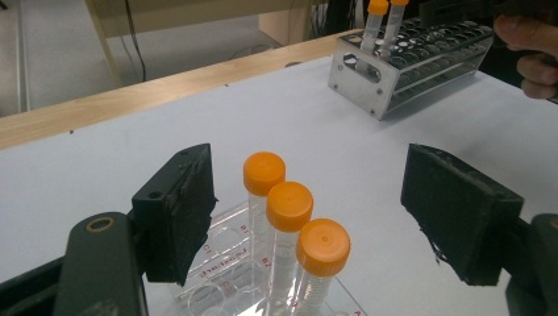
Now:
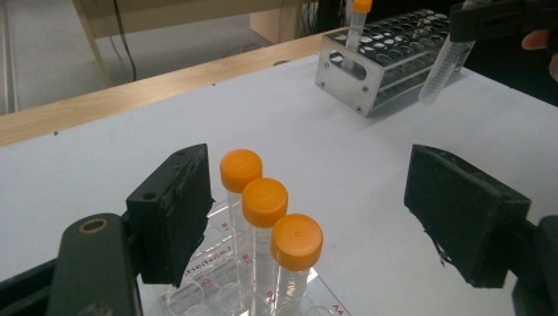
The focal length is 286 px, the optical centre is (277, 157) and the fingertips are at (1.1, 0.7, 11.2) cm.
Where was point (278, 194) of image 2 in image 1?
[303, 198]
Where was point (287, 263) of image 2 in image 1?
[314, 269]
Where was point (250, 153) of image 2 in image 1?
[273, 156]
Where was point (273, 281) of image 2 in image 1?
[292, 284]
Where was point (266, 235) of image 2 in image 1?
[289, 238]
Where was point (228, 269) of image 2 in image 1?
[243, 271]
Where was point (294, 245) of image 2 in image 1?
[321, 250]
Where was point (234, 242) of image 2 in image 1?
[252, 245]
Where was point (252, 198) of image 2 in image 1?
[277, 201]
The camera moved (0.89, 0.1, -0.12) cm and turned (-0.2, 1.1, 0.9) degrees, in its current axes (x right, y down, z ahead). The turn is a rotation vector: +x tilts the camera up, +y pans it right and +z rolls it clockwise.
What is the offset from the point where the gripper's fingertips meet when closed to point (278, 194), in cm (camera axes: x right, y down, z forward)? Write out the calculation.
Same point in image 1: (303, 198)
Lens distortion: small
With the camera's turn undone = (303, 198) rotated by (0.2, -1.1, -0.9) degrees = (298, 197)
Disparity in x = 298 − 278 = 20 px
Pixels from centre = 298 − 277 = 21 px
Depth = (focal length × move right − pixels from centre × move ahead) ÷ disparity = (286 × 0.89 − 21 × (-0.12)) ÷ 20 = (254.54 − (-2.52)) ÷ 20 = 257.06 ÷ 20 = 12.9 cm
Right of the camera = (x − centre x) × depth ÷ focal length = (278 − 277) × 12.9 ÷ 286 = 0.0 cm
Down from the camera = (y − centre y) × depth ÷ focal length = (194 − 157) × 12.9 ÷ 286 = 1.7 cm
From the fingertips = (right, down, depth) − fingertips = (0.0, 1.7, 12.9) − (1.1, 0.7, 11.2) = (-1.1, 1.0, 1.7) cm
Between the fingers? maybe
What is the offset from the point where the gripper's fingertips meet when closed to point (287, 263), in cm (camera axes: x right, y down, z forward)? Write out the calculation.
Same point in image 1: (314, 269)
Lens distortion: small
With the camera's turn undone = (314, 269) rotated by (0.2, -1.1, -0.9) degrees = (310, 267)
Disparity in x = 310 − 287 = 23 px
Pixels from centre = 310 − 277 = 33 px
Depth = (focal length × move right − pixels from centre × move ahead) ÷ disparity = (286 × 0.89 − 33 × (-0.12)) ÷ 23 = (254.54 − (-3.96)) ÷ 23 = 258.5 ÷ 23 = 11.2 cm
Right of the camera = (x − centre x) × depth ÷ focal length = (287 − 277) × 11.2 ÷ 286 = 0.4 cm
Down from the camera = (y − centre y) × depth ÷ focal length = (263 − 157) × 11.2 ÷ 286 = 4.2 cm
From the fingertips = (right, down, depth) − fingertips = (0.4, 4.2, 11.2) − (1.1, 0.7, 11.2) = (-0.7, 3.5, 0.0) cm
Between the fingers? no
